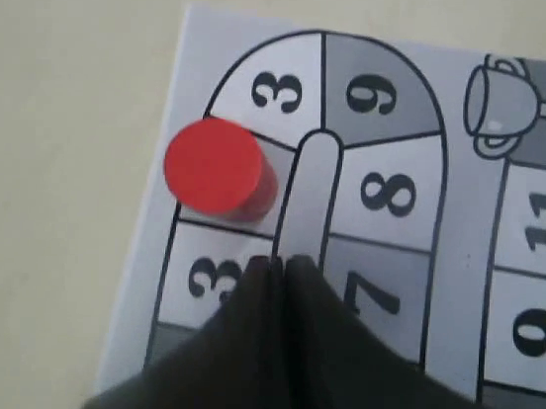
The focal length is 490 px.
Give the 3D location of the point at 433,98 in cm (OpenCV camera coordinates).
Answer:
(7.0, -4.6, 21.0)

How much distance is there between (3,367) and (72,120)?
0.110 metres

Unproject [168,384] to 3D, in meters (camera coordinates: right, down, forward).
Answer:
(-0.013, 0.023, 0.063)

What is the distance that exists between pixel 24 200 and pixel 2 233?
17mm

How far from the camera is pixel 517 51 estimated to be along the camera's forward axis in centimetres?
20.8

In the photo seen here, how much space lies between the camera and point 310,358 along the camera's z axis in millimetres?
73

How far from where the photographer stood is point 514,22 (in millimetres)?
210

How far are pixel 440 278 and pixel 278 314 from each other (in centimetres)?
12.0

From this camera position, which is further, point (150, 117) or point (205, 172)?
point (150, 117)

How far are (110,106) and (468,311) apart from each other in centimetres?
17.9

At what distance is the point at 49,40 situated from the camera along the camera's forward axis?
231 millimetres

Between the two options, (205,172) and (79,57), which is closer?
(205,172)

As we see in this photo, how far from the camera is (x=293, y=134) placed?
0.701 feet

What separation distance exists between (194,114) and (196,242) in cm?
5.8

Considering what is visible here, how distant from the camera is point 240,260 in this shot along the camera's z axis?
20.9 centimetres

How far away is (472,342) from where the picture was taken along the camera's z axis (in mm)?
197

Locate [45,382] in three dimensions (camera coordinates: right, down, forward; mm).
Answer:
(-94, 74, 210)

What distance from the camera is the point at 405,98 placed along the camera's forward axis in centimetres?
21.1

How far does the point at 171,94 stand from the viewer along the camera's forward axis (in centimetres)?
22.1

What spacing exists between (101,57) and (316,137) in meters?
0.107
